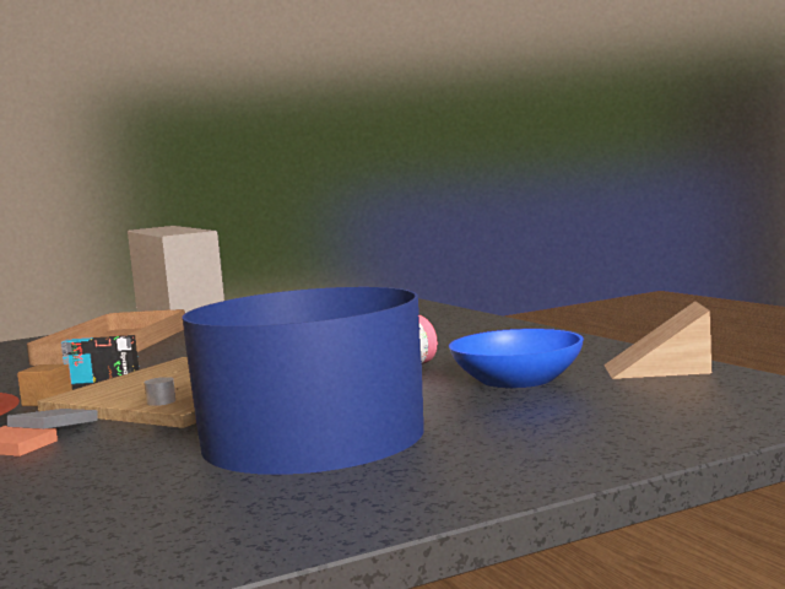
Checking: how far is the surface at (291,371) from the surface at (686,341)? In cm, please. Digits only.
42.5
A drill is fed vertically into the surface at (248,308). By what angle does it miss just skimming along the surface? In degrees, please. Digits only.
1
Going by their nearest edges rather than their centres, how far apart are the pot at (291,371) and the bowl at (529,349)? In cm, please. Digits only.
8.6
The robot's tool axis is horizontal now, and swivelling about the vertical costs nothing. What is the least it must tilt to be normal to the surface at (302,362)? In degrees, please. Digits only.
1
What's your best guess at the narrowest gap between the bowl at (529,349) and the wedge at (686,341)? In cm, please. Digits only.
3.9
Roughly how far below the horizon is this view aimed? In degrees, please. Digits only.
8
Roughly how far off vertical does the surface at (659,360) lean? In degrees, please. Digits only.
0
